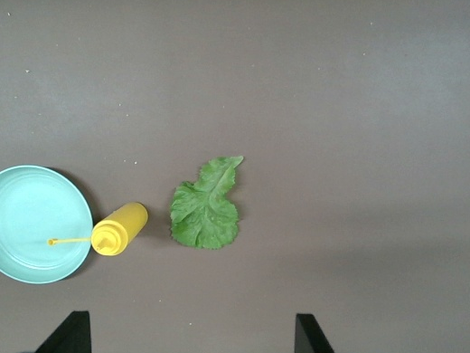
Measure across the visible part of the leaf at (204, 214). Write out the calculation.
Physical span ≈ 14.2 cm
Edge pixels: (202, 247), (208, 162)
Apparent span = sqrt((208 - 202)^2 + (247 - 162)^2) = 85 px
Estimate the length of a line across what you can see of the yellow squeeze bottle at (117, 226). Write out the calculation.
Physical span ≈ 4.4 cm
Edge pixels: (110, 215), (129, 242)
Apparent span = sqrt((129 - 110)^2 + (242 - 215)^2) = 33 px
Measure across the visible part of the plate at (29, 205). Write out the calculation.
Physical span ≈ 19.6 cm
Edge pixels: (32, 166), (32, 282)
Apparent span = 282 - 166 = 116 px
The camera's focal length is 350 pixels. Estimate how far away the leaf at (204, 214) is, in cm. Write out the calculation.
Distance from the camera = focal length * physical span / apparent span = 350 * 14.2 / 85 = 58.5 cm
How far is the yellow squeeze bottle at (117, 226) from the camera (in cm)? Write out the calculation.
Distance from the camera = focal length * physical span / apparent span = 350 * 4.4 / 33 = 46.7 cm
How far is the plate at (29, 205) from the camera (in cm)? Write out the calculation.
Distance from the camera = focal length * physical span / apparent span = 350 * 19.6 / 116 = 59.1 cm
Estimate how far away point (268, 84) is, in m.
0.553
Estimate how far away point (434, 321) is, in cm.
60.9
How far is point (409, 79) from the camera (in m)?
0.548
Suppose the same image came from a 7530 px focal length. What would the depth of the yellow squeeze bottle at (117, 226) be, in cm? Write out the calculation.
Distance from the camera = focal length * physical span / apparent span = 7530 * 4.4 / 33 = 1004.0 cm
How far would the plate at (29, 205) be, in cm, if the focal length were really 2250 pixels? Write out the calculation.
Distance from the camera = focal length * physical span / apparent span = 2250 * 19.6 / 116 = 380.2 cm
